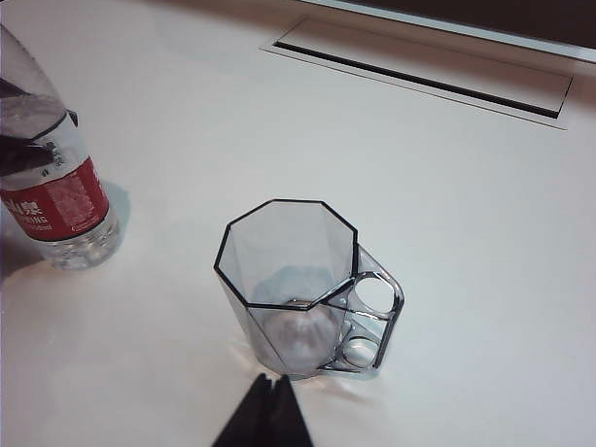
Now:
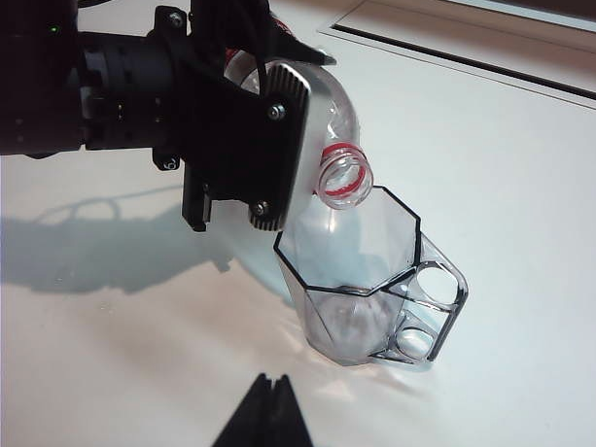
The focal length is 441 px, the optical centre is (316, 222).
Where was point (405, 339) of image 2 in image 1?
[353, 348]
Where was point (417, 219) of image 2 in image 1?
[354, 231]
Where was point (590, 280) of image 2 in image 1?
[522, 279]
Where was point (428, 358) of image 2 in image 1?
[373, 365]
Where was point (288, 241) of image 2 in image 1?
[229, 258]
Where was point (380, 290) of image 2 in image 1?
[320, 303]
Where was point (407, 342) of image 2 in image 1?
[355, 351]
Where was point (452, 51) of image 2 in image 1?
[389, 66]
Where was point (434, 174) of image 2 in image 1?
[375, 185]
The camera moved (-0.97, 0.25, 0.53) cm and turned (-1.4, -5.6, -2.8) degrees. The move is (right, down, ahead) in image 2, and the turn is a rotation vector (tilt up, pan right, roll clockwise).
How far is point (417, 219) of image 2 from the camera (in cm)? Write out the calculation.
Match in image 1: (354, 231)
Lens distortion: small
Corrected for the turn = (354, 231) rotated by (1.4, 5.6, 2.8) degrees = (398, 223)
Parallax in x = 398 - 417 = -19 px
Pixels from centre = 398 - 316 = 82 px
Depth = (focal length × move right - pixels from centre × move ahead) / parallax = (441 × (-0.97) - 82 × 0.53) / (-19) = (-427.77 - 43.46) / (-19) = -471.23 / (-19) = 24.8 cm
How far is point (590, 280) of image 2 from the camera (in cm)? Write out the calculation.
Match in image 1: (522, 279)
Lens distortion: small
Corrected for the turn = (522, 279) rotated by (1.4, 5.6, 2.8) degrees = (573, 282)
Parallax in x = 573 - 590 = -17 px
Pixels from centre = 573 - 316 = 257 px
Depth = (focal length × move right - pixels from centre × move ahead) / parallax = (441 × (-0.97) - 257 × 0.53) / (-17) = (-427.77 - 136.21) / (-17) = -563.98 / (-17) = 33.2 cm
